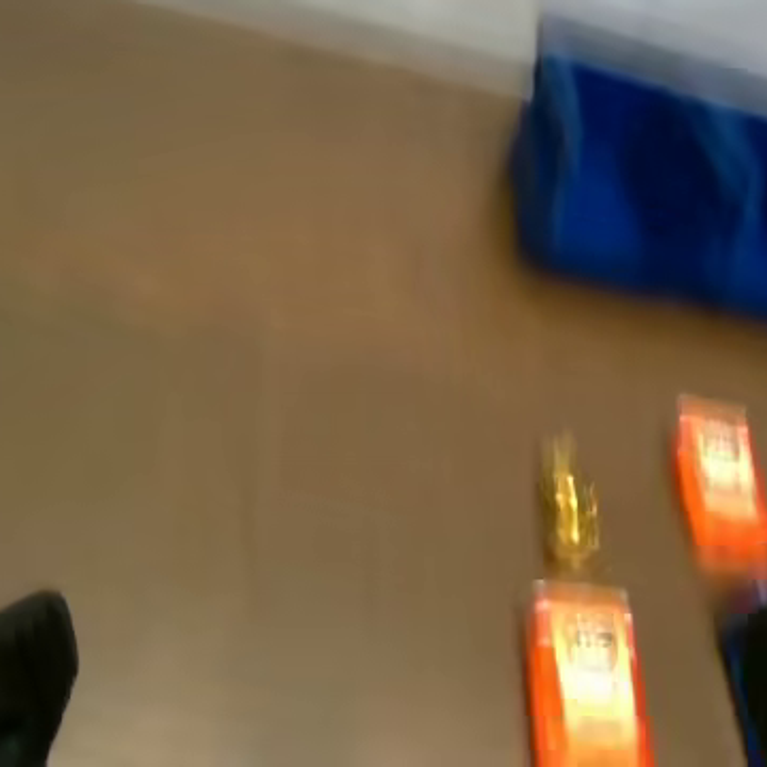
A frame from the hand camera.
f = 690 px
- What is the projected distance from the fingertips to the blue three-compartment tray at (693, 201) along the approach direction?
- 31.5 cm
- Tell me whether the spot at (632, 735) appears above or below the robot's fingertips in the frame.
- below
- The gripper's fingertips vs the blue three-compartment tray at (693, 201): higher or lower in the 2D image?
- lower
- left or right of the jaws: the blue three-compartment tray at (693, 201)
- right
